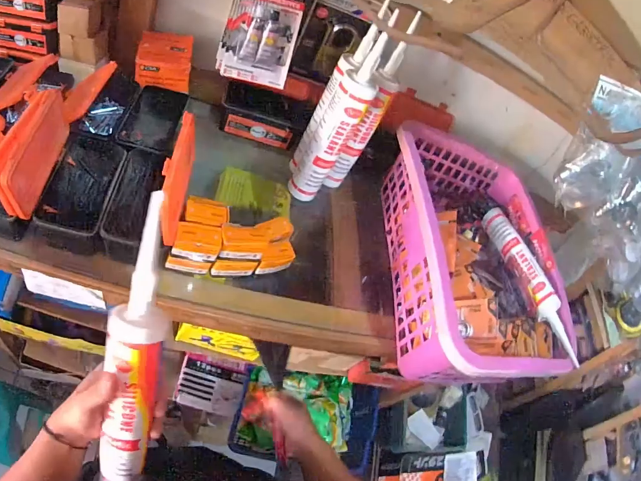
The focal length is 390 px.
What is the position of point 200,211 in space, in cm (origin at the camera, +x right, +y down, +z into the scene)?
(-13.7, -3.3, 42.4)

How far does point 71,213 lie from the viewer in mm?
386

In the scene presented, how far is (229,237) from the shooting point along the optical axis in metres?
0.42

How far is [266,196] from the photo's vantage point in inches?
35.38

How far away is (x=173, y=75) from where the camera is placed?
51.7 centimetres

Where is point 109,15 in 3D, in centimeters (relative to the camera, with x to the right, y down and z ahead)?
(-29.1, -33.6, 43.3)

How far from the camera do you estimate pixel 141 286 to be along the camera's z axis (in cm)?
27.7

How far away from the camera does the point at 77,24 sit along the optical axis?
1.346 feet

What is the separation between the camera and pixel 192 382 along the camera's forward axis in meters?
0.81

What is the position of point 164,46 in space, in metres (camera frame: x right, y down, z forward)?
(-0.226, -0.301, 0.503)

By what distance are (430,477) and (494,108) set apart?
83.3 centimetres

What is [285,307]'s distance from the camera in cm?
51.7

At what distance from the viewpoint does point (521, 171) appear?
781 millimetres
